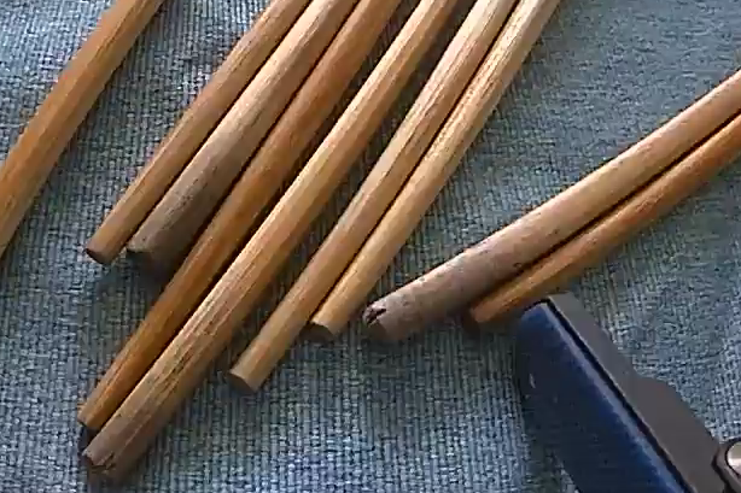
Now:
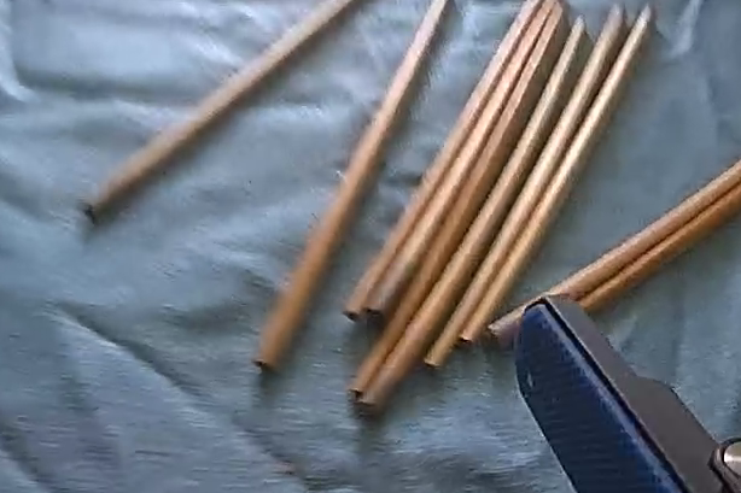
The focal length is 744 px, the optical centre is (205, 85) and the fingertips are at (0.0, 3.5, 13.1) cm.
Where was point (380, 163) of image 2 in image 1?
out of view
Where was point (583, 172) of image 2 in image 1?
out of view
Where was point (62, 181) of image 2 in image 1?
out of view
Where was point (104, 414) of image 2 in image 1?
out of view
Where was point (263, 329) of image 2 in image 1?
out of view
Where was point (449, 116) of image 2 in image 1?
out of view
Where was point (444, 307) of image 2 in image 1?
[285, 253]
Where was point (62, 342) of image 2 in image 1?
out of view
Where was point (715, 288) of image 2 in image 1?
out of view
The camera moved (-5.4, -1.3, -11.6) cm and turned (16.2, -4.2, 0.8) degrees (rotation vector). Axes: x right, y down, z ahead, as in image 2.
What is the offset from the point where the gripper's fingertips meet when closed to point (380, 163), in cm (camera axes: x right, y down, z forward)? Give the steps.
In image 1: out of view, so can't triangulate
Depth ≈ 27.6 cm
Right of the camera = (x - centre x) * depth / focal length = (380 - 205) * 27.6 / 744 = 6.5 cm
Down from the camera = (y - centre y) * depth / focal length = (163 - 85) * 27.6 / 744 = 2.9 cm
Offset = (right, down, depth) - fingertips = (6.5, 2.9, 27.6) - (0.0, 3.5, 13.1) = (6.5, -0.6, 14.5) cm
Between the fingers? no
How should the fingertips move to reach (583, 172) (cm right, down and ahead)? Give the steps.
In image 1: out of view, so can't triangulate
Depth ≈ 26.4 cm
Right of the camera ≈ 14.8 cm
Down from the camera ≈ 3.4 cm
Offset = (right, down, depth) - fingertips = (14.8, 3.4, 26.4) - (0.0, 3.5, 13.1) = (14.8, -0.1, 13.3) cm
Between the fingers? no
